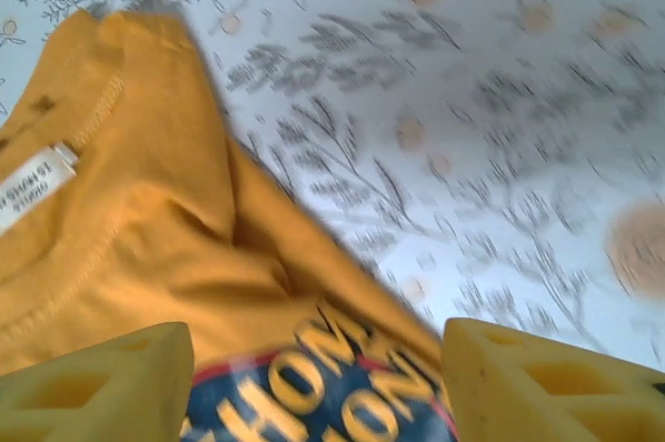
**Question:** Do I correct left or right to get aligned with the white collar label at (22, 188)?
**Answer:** Easy: left.

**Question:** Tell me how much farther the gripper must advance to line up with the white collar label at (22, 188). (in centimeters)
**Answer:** Still 10.0 centimeters.

